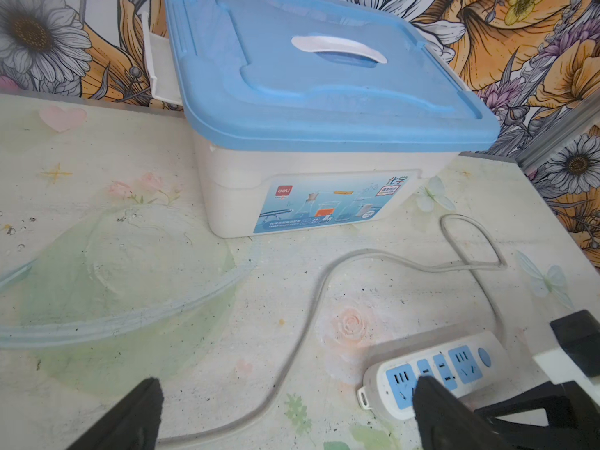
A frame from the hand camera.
**teleop check: sideways distance from claw to the white power strip @ 468,363? (Unit: centimeters) Roughly is fine. Say it as you would aloud.**
twenty centimetres right

**Tell me the along-axis distance from the gripper's tips to the white power strip @ 468,363. (Unit: centimeters) Roughly is fine. Say it as you would aloud.**
sixteen centimetres

